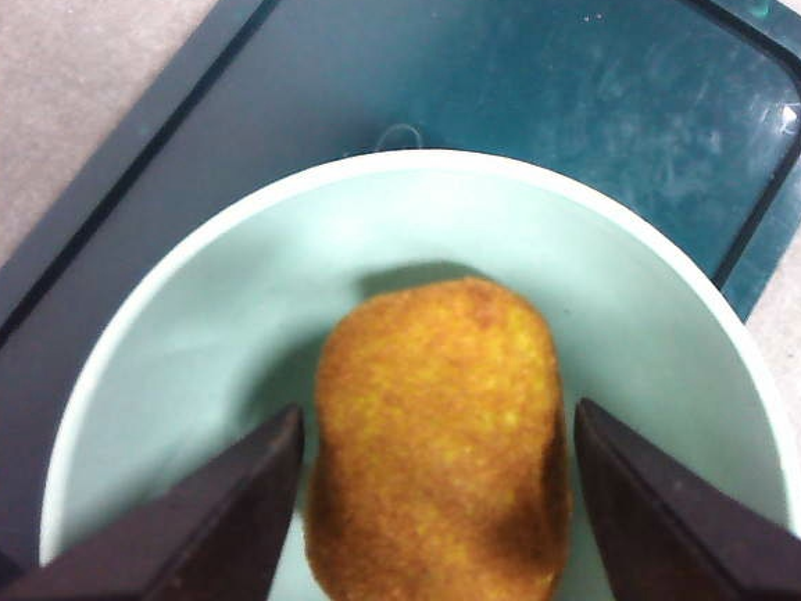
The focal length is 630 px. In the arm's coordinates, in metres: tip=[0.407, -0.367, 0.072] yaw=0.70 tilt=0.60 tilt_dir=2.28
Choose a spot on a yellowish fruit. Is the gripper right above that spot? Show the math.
Yellowish fruit: pixel (437, 490)
Spot straight below the gripper: (445, 420)
Offset right in the image: about -0.002 m
Offset up in the image: about -0.013 m
Image right, in the arm's axes = (cos(yaw), sin(yaw)) = (cos(0.70), sin(0.70)) = (0.765, 0.644)
Image up, in the arm's axes = (-sin(yaw), cos(yaw)) = (-0.644, 0.765)
Move = offset right * image right + offset up * image up = -0.002 * (0.765, 0.644) + (-0.013) * (-0.644, 0.765) = (0.007, -0.011) m
Goal = tip + move = (0.407, -0.367) + (0.007, -0.011) = (0.414, -0.378) m
Distance to move = sqrt(0.007^2 + (-0.011)^2) = 0.013 m
Lined up (within 0.02 m)? 0.013 < 0.02, so yes
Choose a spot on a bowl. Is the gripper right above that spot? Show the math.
Bowl: pixel (167, 337)
Spot straight below the gripper: (445, 420)
Offset right in the image: about -0.050 m
Offset up in the image: about 0.015 m
Image right, in the arm's axes = (cos(yaw), sin(yaw)) = (cos(0.70), sin(0.70)) = (0.765, 0.644)
Image up, in the arm's axes = (-sin(yaw), cos(yaw)) = (-0.644, 0.765)
Move = offset right * image right + offset up * image up = -0.050 * (0.765, 0.644) + 0.015 * (-0.644, 0.765) = (-0.048, -0.021) m
Goal = tip + move = (0.407, -0.367) + (-0.048, -0.021) = (0.359, -0.388) m
Distance to move = sqrt((-0.048)^2 + (-0.021)^2) = 0.052 m
Lined up (within 0.02 m)? 0.052 >= 0.02, so no
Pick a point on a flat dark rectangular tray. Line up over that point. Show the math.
Flat dark rectangular tray: pixel (542, 60)
Spot straight below the gripper: (445, 420)
Offset right in the image: about 0.028 m
Offset up in the image: about 0.100 m
Image right, in the arm's axes = (cos(yaw), sin(yaw)) = (cos(0.70), sin(0.70)) = (0.765, 0.644)
Image up, in the arm's axes = (-sin(yaw), cos(yaw)) = (-0.644, 0.765)
Move = offset right * image right + offset up * image up = 0.028 * (0.765, 0.644) + 0.100 * (-0.644, 0.765) = (-0.043, 0.095) m
Goal = tip + move = (0.407, -0.367) + (-0.043, 0.095) = (0.364, -0.272) m
Distance to move = sqrt((-0.043)^2 + 0.095^2) = 0.104 m
Lined up already (within 0.02 m)? 0.104 >= 0.02, so no
